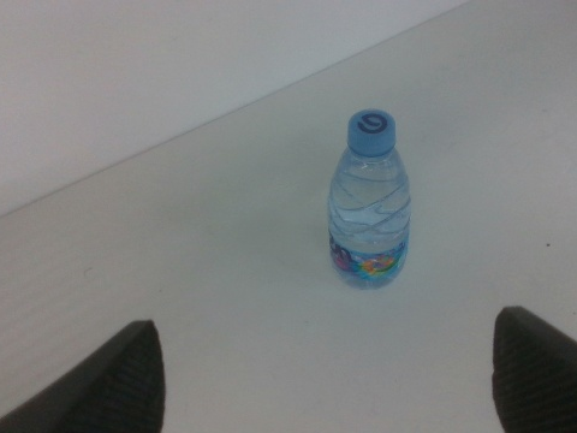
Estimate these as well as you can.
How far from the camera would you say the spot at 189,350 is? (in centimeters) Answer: It's 44.5 centimeters away.
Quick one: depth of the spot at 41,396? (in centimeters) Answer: 8.8 centimeters or so.
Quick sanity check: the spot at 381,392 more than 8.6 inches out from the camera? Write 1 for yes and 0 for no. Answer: 1
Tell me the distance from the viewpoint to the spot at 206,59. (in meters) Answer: About 0.575 meters.
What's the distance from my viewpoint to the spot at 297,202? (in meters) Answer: About 0.539 meters.
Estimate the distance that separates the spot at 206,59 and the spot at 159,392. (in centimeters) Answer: The distance is about 50.4 centimeters.
